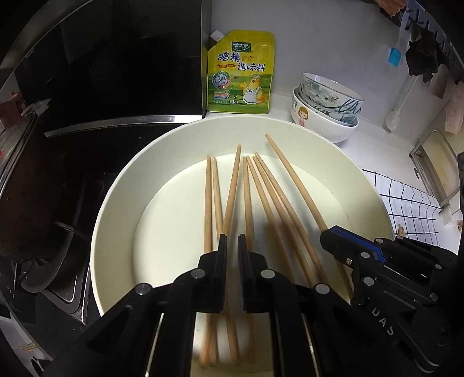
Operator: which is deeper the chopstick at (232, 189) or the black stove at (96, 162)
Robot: The black stove.
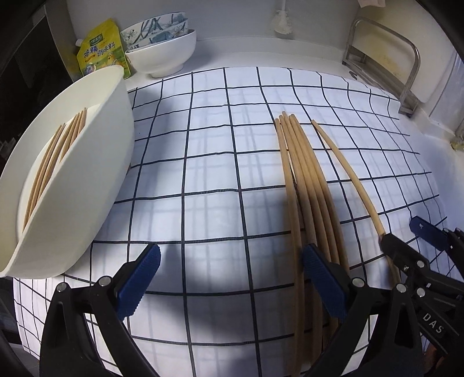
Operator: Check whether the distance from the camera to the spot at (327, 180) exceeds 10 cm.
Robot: Yes.
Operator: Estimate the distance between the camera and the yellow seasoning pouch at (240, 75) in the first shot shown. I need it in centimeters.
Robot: 28.0 cm.
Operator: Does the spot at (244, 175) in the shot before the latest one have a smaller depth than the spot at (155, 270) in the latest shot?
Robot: No.
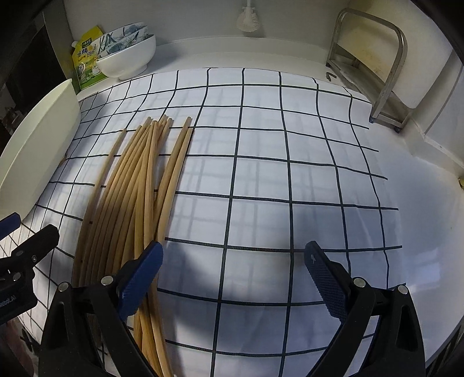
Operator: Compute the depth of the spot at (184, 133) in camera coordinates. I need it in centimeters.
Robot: 16.8 cm.
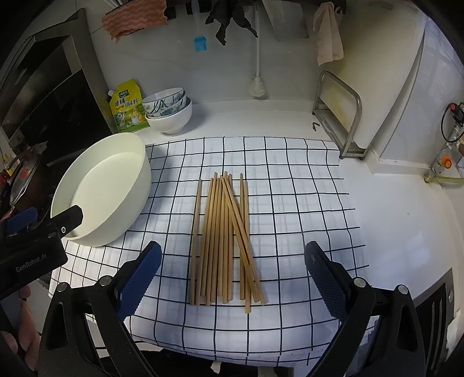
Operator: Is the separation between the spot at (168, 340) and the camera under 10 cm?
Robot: No.
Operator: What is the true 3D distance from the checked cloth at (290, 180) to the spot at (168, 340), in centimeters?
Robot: 36.3 cm.
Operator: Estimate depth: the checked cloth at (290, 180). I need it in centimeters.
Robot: 34.5 cm.
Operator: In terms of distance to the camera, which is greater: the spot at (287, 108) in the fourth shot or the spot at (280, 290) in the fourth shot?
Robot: The spot at (287, 108) in the fourth shot.
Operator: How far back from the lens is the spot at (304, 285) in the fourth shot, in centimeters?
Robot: 23.3 cm.
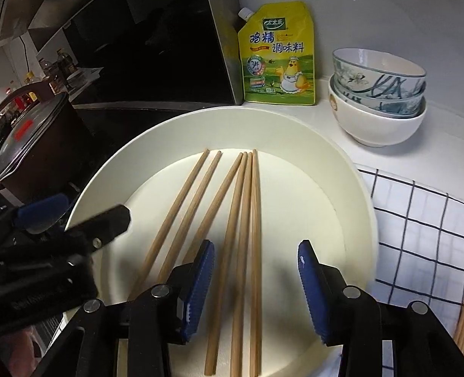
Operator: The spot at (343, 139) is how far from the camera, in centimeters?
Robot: 29.5 cm.
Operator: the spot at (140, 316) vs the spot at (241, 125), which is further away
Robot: The spot at (241, 125).
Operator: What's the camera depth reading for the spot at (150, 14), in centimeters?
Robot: 29.0 cm.
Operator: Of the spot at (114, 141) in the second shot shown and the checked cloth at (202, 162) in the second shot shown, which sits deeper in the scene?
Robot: The checked cloth at (202, 162) in the second shot shown.
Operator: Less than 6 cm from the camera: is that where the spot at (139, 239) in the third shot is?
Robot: No.
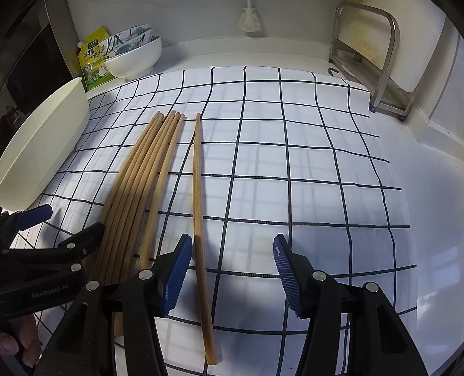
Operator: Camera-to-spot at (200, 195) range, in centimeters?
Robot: 14.7 cm.
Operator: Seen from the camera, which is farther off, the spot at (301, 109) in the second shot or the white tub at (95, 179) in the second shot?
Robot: The spot at (301, 109) in the second shot.
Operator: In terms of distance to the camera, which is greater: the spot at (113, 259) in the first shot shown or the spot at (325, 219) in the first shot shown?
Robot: The spot at (325, 219) in the first shot shown.
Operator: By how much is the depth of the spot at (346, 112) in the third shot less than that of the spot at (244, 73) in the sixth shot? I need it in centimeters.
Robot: 4.6 cm.
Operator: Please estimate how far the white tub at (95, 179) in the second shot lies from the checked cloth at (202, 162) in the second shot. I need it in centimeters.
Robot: 9.3 cm.
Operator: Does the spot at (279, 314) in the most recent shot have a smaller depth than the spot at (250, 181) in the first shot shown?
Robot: Yes.
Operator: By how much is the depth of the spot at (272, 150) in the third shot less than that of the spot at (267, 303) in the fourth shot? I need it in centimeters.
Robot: 6.8 cm.
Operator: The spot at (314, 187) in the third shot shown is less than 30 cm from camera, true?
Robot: Yes.
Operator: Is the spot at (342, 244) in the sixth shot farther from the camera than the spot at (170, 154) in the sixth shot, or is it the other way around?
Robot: The spot at (170, 154) in the sixth shot.
